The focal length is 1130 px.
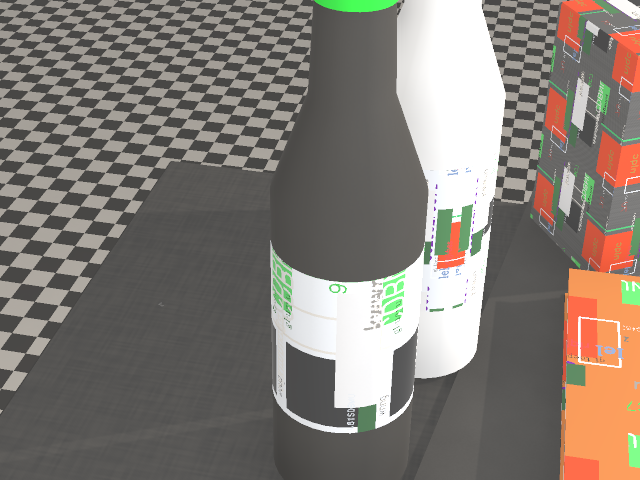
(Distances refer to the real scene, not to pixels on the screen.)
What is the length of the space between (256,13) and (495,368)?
2306 millimetres

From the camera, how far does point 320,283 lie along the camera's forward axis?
1.375ft

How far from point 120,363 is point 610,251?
26.0 cm

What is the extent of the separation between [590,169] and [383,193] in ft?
0.736

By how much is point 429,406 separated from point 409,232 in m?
0.142

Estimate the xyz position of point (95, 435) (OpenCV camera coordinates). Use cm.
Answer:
(-10.2, 8.8, 51.2)

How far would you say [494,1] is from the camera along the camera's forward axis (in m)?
2.846

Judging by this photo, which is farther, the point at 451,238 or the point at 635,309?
the point at 635,309

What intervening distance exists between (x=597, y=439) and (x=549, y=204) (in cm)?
18.7

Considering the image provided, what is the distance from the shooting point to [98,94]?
238.2 centimetres

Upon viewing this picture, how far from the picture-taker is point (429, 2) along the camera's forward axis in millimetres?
456

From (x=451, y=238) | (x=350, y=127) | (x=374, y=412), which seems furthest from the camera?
(x=451, y=238)

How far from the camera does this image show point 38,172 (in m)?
2.108

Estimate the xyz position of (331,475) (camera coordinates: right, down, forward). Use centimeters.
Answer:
(0.5, 9.8, 47.2)

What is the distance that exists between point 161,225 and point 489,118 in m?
0.249

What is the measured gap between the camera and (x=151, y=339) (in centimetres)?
57.1

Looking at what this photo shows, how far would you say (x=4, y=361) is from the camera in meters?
1.653

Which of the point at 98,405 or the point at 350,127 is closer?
the point at 350,127

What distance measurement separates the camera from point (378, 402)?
453 millimetres

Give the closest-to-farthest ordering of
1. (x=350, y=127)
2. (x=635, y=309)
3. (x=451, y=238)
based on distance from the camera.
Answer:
(x=350, y=127), (x=451, y=238), (x=635, y=309)

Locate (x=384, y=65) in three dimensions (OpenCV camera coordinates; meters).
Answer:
(0.022, -0.060, 0.389)

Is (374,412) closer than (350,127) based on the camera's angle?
No

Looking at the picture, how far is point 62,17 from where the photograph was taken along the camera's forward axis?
272.4cm
